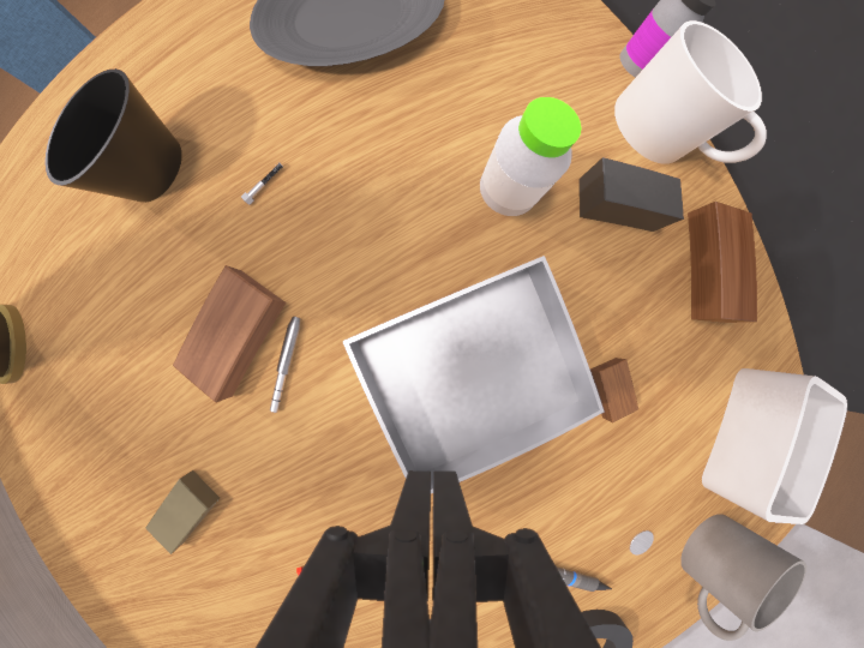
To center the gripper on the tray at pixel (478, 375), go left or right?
Right.

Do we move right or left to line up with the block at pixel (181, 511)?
Left.

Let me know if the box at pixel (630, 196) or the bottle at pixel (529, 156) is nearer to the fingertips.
The bottle.

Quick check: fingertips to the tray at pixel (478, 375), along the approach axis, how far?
About 0.135 metres.

